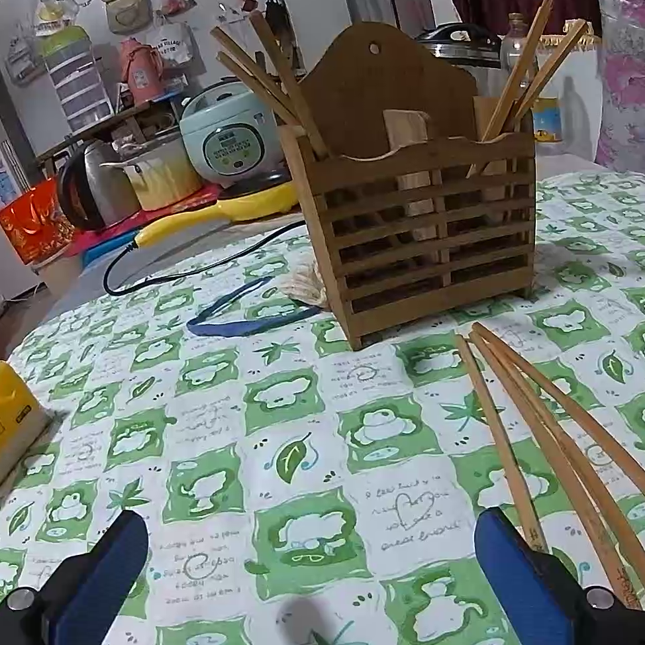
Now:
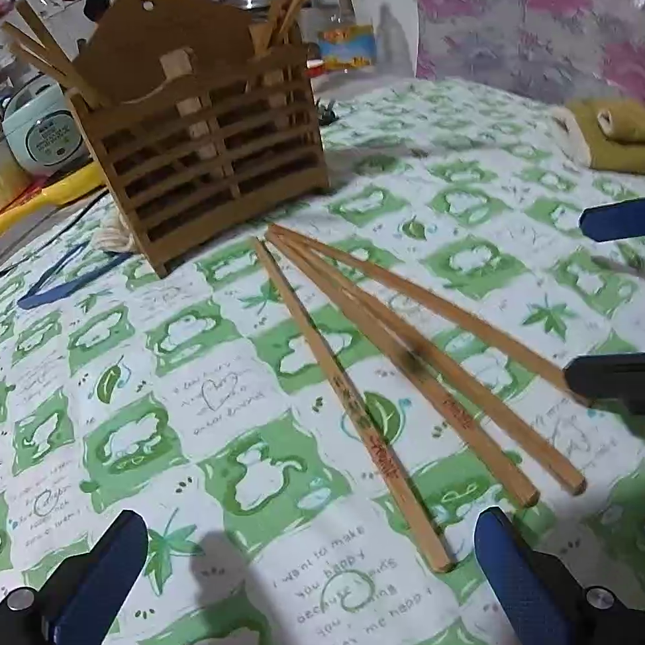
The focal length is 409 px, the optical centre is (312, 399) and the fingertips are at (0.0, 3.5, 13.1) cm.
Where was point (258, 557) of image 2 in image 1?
out of view
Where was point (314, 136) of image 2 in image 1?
[529, 236]
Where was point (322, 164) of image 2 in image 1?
[530, 267]
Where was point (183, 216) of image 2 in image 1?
[391, 294]
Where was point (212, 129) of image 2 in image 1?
[437, 210]
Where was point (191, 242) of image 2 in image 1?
[393, 321]
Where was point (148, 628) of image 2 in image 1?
out of view
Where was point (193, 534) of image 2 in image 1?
out of view
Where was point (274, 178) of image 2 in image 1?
[485, 273]
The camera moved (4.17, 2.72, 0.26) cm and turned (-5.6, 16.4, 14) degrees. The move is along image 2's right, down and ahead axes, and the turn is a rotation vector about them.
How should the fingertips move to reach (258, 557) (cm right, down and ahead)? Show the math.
Same point in image 1: out of view, so can't triangulate
Depth by eye ≈ 12.3 cm
Right of the camera ≈ -1.7 cm
Down from the camera ≈ 5.0 cm
From the fingertips = (right, down, depth) − fingertips = (-1.7, 5.0, 12.3) − (0.0, 3.5, 13.1) = (-1.7, 1.5, -0.8) cm
Would closing now pinch that exact spot? maybe
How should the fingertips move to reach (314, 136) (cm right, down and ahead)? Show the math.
Same point in image 1: (529, 236)
Lens distortion: too large to triangulate
Depth by eye ≈ 23.9 cm
Right of the camera ≈ 0.1 cm
Down from the camera ≈ -18.2 cm
From the fingertips = (right, down, depth) − fingertips = (0.1, -18.2, 23.9) − (0.0, 3.5, 13.1) = (0.1, -21.7, 10.8) cm
Would closing now pinch that exact spot? no
